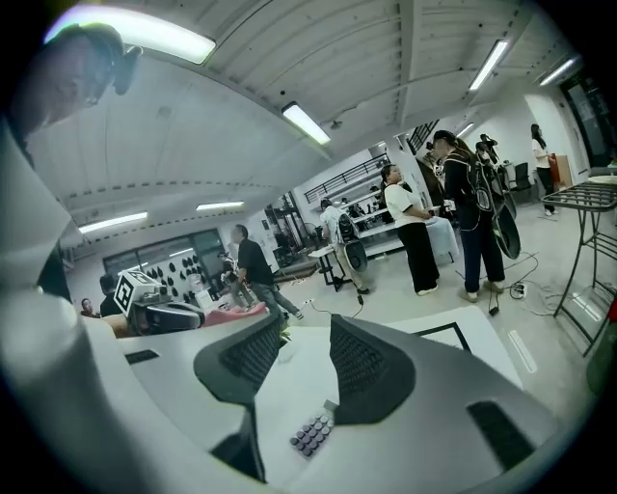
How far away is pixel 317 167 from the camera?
4.035 metres

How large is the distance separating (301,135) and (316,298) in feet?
9.802

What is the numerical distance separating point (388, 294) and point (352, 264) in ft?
2.211

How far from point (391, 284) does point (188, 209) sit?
4.888 meters

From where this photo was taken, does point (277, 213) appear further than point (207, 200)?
Yes

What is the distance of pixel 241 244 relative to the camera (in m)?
1.845

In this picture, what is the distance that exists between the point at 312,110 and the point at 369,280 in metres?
3.069

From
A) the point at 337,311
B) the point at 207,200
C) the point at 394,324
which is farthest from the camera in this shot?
the point at 207,200

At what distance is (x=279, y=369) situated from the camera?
1.370 feet

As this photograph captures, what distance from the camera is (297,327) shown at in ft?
2.121

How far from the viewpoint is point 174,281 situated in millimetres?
3140

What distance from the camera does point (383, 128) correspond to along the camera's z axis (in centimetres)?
289.8

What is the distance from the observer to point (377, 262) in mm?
3060

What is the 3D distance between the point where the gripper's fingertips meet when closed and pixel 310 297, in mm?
2875

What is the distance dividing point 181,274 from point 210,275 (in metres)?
0.932

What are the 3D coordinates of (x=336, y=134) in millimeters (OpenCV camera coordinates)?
(642, -2529, 2803)

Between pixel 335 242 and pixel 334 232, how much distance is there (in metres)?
0.159

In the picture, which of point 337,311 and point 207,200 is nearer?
point 337,311

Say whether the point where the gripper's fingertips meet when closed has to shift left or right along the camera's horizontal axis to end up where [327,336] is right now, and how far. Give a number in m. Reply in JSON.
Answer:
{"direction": "right", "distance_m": 0.080}

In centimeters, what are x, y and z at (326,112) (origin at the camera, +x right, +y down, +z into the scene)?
(30.0, -227.2, 195.1)

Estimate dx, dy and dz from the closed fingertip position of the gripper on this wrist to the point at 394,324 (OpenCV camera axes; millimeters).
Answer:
(305, 221, 316)

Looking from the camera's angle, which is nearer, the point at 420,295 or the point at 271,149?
the point at 420,295

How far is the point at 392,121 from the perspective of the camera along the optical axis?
8.769 ft

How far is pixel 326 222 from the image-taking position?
2.162 meters

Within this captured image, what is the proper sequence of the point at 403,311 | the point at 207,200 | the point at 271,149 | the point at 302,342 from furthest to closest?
the point at 207,200 > the point at 271,149 > the point at 403,311 > the point at 302,342

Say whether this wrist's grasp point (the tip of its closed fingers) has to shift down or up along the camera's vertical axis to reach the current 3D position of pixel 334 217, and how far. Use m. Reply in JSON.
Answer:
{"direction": "up", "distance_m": 0.466}

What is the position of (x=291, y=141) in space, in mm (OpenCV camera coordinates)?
(-338, -2059, 2497)
